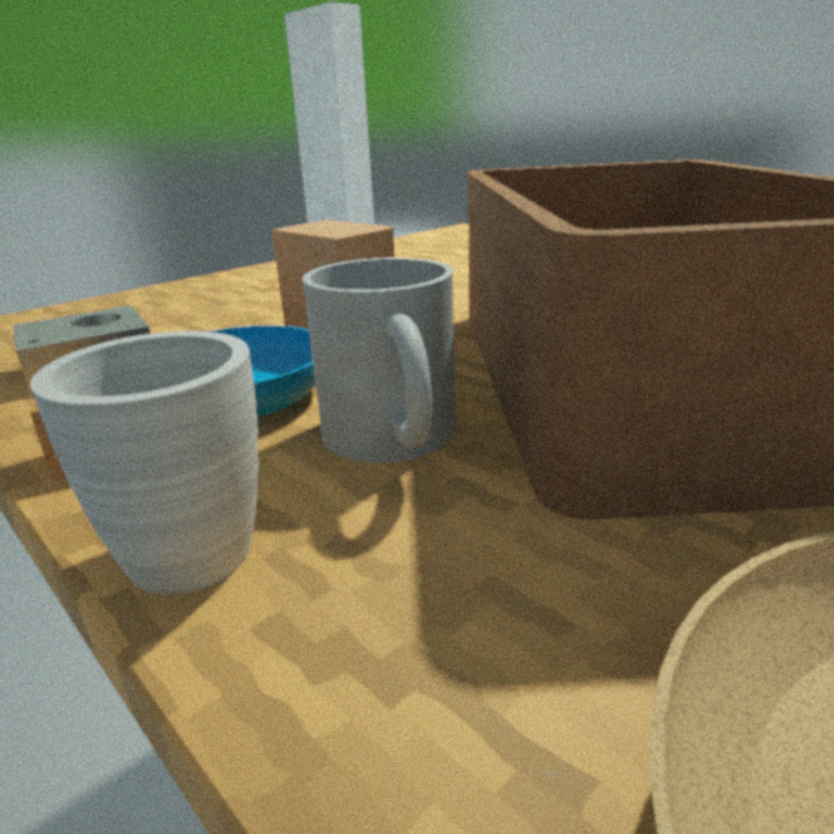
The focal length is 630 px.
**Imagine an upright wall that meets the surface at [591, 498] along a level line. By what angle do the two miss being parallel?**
0°

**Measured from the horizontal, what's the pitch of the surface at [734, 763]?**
39°

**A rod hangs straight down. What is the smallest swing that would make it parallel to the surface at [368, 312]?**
0°

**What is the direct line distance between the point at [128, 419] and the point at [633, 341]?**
158 millimeters

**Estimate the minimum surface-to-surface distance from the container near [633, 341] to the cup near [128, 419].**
103 millimeters

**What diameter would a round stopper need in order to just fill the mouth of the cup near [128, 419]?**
54 millimeters

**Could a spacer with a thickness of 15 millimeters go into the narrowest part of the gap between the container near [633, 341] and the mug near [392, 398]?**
Yes

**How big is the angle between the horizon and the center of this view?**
25°

